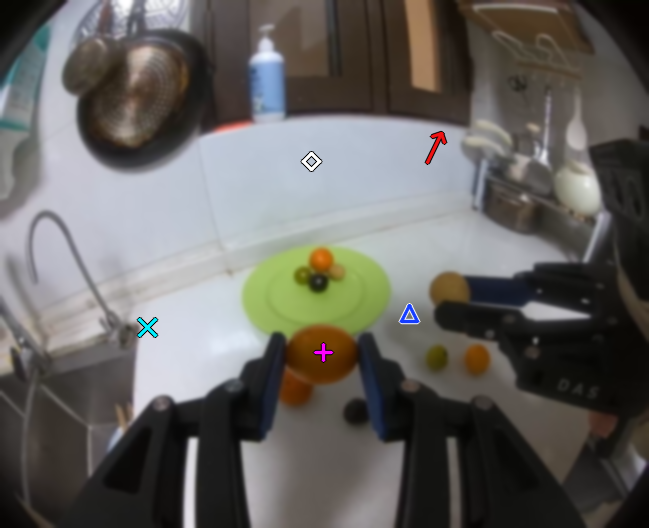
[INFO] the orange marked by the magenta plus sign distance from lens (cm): 10.7
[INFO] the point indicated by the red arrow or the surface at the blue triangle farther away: point indicated by the red arrow
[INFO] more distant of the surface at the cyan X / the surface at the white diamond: surface at the white diamond
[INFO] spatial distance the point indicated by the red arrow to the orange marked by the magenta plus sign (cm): 59.9
